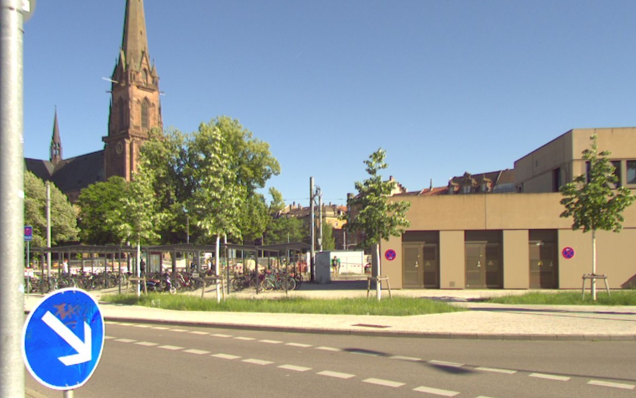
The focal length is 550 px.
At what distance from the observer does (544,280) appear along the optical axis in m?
27.4

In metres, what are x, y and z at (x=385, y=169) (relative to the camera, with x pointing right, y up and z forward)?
(2.50, 1.05, 21.28)

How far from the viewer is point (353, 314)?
52.3 feet

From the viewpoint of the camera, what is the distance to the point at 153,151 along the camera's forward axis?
74.1 meters

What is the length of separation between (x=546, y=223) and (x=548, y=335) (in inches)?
698

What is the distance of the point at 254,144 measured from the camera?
75894 millimetres

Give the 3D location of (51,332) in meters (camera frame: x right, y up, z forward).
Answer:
(-6.02, -2.90, 11.77)

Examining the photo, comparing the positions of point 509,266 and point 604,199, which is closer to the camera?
point 604,199

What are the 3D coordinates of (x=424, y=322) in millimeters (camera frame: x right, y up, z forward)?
(2671, -3031, 13972)

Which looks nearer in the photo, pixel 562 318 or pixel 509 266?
pixel 562 318

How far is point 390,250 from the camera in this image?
2759cm

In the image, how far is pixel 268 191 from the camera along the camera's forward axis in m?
75.2

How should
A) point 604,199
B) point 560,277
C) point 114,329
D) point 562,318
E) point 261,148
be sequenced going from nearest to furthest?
point 114,329 → point 562,318 → point 604,199 → point 560,277 → point 261,148

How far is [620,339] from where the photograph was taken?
10948 mm

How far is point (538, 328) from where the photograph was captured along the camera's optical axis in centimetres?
1227

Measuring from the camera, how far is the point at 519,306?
19402mm

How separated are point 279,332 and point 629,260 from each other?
21.6 m

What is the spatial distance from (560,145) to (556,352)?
2222 centimetres

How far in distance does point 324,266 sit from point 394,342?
83.5 feet

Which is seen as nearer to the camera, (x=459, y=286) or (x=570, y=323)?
(x=570, y=323)

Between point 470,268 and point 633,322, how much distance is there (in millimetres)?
14225

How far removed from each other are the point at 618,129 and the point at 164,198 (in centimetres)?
5757

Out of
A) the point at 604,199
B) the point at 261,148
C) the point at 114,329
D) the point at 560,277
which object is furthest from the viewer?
the point at 261,148
